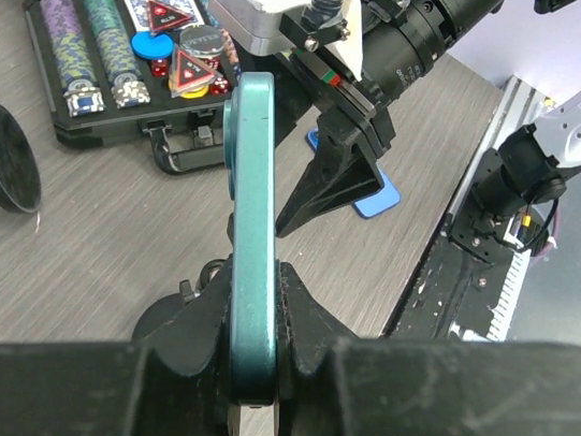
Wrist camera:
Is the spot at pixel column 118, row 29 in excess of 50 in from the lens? no
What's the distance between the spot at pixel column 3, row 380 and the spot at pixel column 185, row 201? Approximately 52.4 cm.
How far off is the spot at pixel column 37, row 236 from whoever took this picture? Maybe 47.3 cm.
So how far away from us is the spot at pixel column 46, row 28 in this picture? 52.7 cm, roughly.
